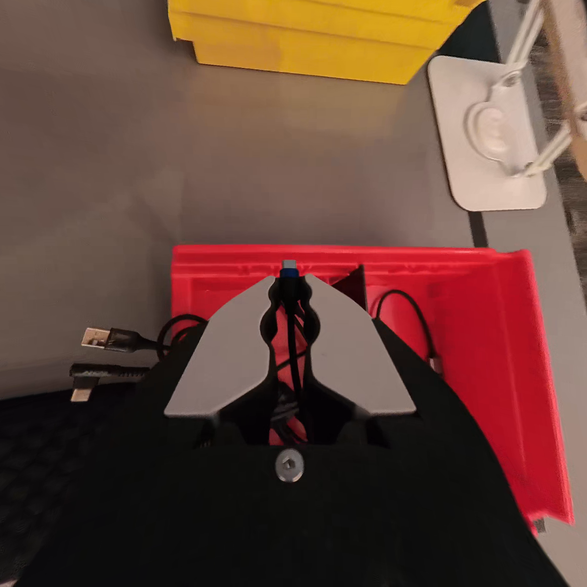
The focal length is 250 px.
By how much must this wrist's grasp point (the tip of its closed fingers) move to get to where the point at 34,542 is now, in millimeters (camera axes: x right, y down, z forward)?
(-190, 190, 36)

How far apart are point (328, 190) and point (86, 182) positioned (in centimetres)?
24.5

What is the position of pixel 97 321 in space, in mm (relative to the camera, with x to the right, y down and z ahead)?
(-178, 25, 224)

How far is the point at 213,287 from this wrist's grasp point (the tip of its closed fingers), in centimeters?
11.7

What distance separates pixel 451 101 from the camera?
34.1 centimetres

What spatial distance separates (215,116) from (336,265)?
0.723 feet

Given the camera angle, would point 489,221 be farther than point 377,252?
Yes

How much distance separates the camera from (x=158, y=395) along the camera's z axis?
0.068 meters

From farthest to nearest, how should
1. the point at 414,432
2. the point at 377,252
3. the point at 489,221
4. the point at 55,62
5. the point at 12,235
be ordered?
the point at 489,221
the point at 55,62
the point at 12,235
the point at 377,252
the point at 414,432

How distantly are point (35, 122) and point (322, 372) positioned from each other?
0.347 m

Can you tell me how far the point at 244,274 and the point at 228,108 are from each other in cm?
20.6

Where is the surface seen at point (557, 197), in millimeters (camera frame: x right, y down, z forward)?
(398, -145, 372)

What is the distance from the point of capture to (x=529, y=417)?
209 mm

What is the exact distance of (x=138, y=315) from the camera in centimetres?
23.1

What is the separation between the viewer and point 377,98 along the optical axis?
1.048ft

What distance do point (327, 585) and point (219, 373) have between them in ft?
0.167

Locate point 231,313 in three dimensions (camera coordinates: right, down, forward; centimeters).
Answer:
(-2.5, 0.8, 10.0)

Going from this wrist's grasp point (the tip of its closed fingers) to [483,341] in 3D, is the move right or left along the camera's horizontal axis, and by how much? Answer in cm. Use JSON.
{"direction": "right", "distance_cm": 19.0}

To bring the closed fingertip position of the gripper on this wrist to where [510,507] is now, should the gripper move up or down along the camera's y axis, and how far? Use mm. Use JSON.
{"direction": "down", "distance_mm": 48}

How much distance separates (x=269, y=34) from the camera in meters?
0.246

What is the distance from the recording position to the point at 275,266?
188 mm

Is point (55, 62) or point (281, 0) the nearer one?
point (281, 0)

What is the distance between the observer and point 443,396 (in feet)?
0.223

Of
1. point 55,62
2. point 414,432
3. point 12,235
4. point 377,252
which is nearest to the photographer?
point 414,432

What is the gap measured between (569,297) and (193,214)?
1.701 ft

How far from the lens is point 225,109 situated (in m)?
0.273

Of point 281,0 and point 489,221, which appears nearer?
point 281,0
